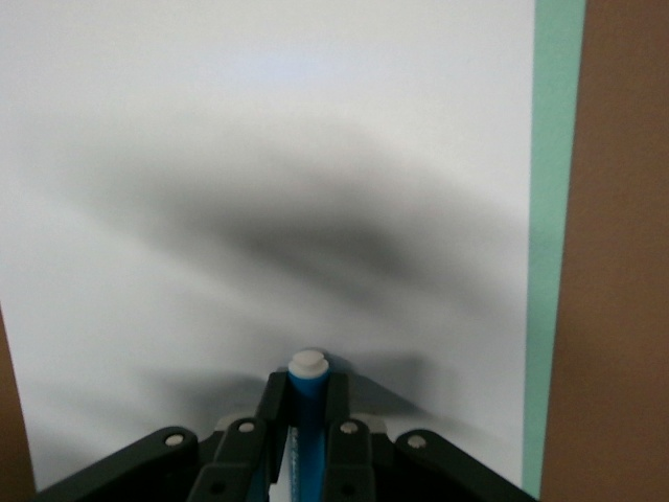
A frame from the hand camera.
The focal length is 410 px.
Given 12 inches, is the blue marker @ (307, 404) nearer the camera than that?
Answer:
Yes
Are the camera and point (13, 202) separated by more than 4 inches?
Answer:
Yes
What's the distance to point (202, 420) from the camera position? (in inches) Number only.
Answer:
6.7
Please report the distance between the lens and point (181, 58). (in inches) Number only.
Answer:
5.6
